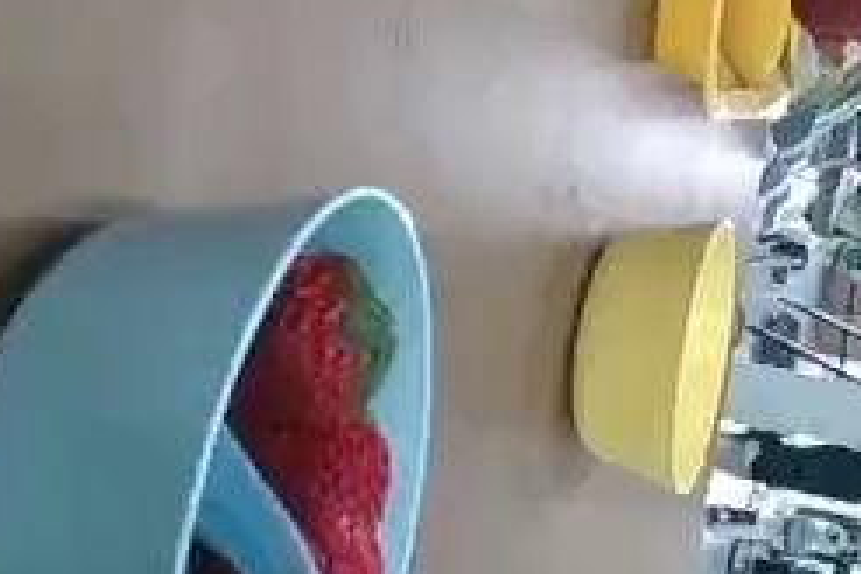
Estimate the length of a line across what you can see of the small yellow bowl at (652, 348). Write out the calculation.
True size ≈ 9.9 cm
Edges: (634, 471), (668, 232)
Apparent size = √((668 - 634)² + (471 - 232)²) = 241 px
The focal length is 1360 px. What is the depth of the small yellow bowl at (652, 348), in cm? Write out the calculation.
Depth = focal length · true size / apparent size = 1360 · 9.9 / 241 = 55.9 cm
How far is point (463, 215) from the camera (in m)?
0.416
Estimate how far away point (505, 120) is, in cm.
43.7
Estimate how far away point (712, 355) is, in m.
0.627
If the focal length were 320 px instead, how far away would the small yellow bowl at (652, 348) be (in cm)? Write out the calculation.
Depth = focal length · true size / apparent size = 320 · 9.9 / 241 = 13.1 cm
